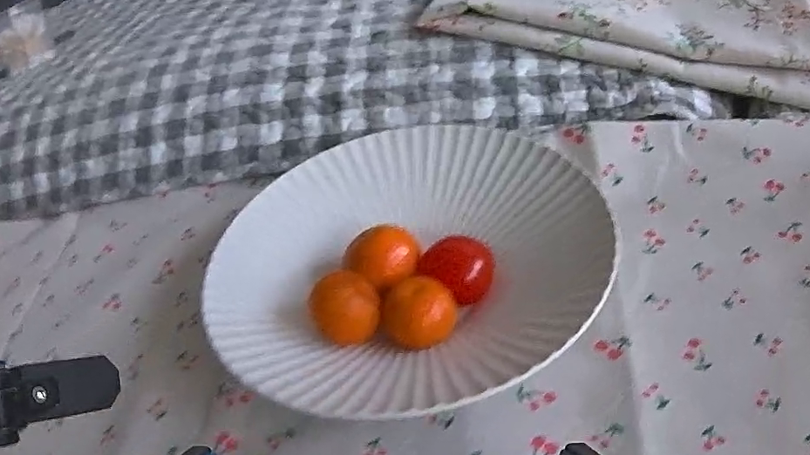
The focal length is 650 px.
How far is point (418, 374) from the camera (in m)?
0.29
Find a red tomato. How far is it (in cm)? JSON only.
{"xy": [459, 268], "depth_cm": 32.1}
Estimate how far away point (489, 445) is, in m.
0.28
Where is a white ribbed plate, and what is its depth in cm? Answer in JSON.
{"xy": [477, 168], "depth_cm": 38.0}
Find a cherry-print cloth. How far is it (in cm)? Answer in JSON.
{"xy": [782, 308], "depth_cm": 28.8}
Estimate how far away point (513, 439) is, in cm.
28.1
